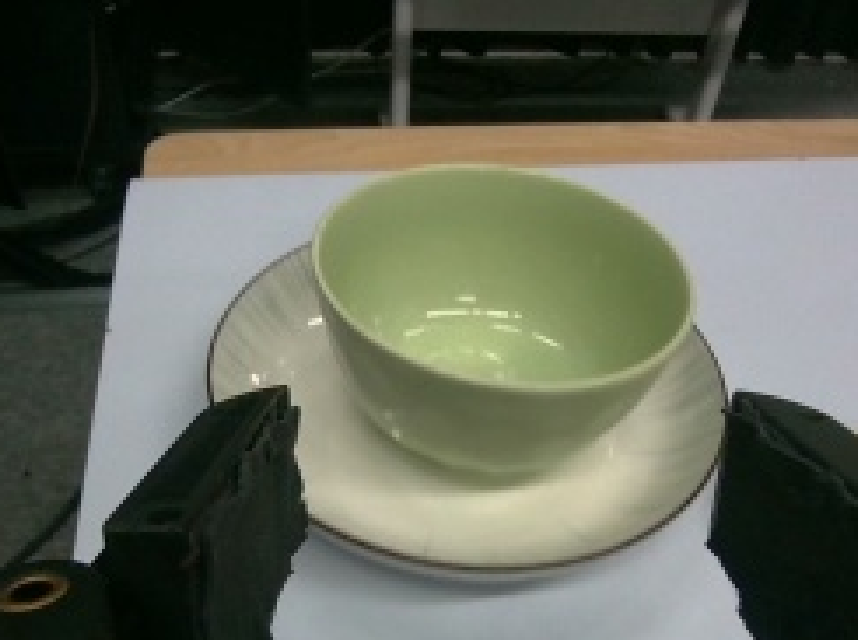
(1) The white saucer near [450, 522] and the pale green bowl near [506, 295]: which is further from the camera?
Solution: pale green bowl
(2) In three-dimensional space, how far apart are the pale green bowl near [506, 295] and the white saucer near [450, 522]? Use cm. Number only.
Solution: 10.2
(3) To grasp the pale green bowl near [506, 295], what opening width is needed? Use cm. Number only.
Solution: 11.0
